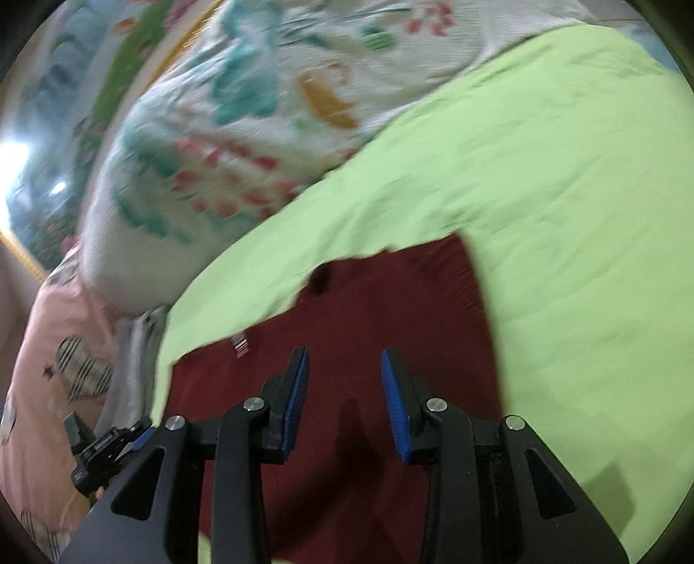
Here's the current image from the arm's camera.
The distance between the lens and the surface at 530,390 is 0.11 m.
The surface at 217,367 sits 0.28 m from the camera.
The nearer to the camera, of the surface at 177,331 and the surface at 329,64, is the surface at 329,64.
